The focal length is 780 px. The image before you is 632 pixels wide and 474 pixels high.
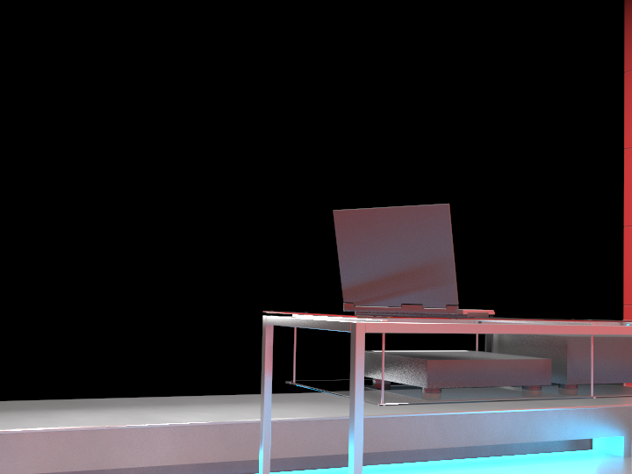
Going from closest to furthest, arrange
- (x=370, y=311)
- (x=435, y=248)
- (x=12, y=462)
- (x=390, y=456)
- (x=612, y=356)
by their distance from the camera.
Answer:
(x=435, y=248) → (x=370, y=311) → (x=612, y=356) → (x=12, y=462) → (x=390, y=456)

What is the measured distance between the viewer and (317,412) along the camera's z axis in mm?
3293

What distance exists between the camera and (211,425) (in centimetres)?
293

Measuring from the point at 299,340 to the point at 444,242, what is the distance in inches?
83.0

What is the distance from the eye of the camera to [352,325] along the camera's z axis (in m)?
1.85

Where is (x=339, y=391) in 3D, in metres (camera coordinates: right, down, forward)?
(0.06, 0.42, 2.09)

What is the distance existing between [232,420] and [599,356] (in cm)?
136

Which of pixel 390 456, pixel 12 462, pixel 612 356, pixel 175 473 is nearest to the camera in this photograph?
pixel 612 356

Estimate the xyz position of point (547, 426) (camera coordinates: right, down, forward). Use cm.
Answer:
(108, 88, 368)

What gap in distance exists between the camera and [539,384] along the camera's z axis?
228 cm

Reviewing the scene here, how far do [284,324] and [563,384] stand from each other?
854 mm

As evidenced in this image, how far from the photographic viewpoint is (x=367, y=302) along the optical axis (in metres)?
2.16

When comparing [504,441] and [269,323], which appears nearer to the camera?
[269,323]

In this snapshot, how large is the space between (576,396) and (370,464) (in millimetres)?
1494

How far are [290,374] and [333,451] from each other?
0.85m

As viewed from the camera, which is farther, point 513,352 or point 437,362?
point 513,352

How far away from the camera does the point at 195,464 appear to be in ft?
10.1

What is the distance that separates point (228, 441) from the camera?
2954 mm

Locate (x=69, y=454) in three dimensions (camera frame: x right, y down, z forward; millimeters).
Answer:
(-869, 768, 2675)

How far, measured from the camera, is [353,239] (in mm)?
2144

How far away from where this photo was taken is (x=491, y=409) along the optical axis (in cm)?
360

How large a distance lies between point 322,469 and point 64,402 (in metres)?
1.17

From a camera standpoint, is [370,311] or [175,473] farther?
[175,473]
